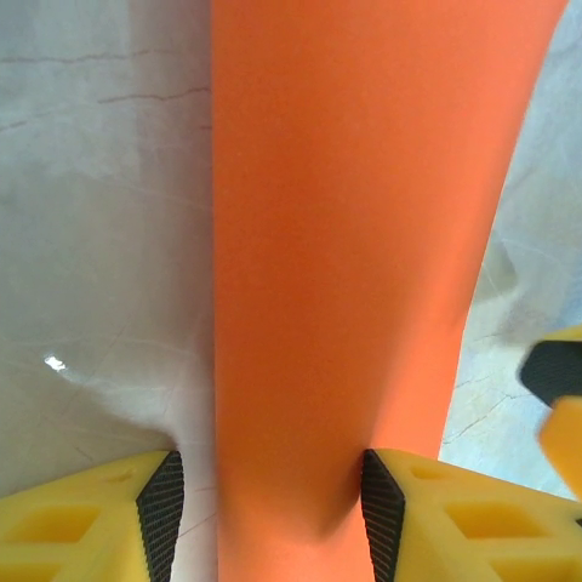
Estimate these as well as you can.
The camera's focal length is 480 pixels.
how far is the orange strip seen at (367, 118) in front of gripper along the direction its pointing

0.015 m.

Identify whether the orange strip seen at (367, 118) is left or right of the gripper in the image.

Right.

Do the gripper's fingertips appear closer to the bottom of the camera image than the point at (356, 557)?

No.

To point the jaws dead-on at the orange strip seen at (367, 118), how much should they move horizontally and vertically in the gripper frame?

0.016 m to the right, 0.064 m up.

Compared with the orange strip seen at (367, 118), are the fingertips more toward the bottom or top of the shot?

Bottom.

